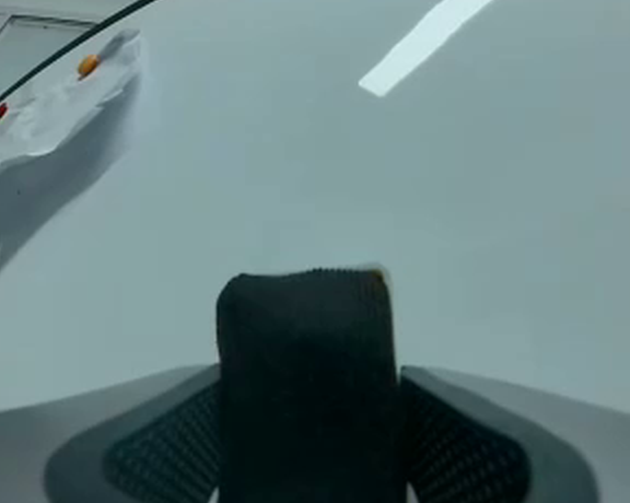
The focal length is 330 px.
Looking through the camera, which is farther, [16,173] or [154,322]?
[16,173]

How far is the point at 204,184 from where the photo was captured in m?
0.171

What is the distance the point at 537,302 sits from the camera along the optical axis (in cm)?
10.2

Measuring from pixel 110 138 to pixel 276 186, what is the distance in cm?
16.9

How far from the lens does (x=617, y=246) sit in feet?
0.314

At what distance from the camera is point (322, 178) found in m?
0.147

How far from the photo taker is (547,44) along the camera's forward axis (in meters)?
0.126

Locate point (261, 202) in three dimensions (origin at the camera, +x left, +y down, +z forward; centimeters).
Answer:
(2.6, -2.3, 15.4)

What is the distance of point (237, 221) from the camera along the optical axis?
15.5cm

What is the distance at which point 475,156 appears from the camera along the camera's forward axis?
4.91 inches

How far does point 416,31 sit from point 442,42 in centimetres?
1.8

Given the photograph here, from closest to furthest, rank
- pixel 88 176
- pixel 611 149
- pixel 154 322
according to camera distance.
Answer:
pixel 611 149 → pixel 154 322 → pixel 88 176

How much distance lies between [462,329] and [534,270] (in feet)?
0.110

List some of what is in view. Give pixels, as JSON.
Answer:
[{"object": "black eraser", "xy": [305, 449]}]

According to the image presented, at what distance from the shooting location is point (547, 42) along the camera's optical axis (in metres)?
0.127

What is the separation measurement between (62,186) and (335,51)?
240 mm

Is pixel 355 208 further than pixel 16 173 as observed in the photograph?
No

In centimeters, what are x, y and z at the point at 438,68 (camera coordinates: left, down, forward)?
(-6.3, -9.0, 14.4)
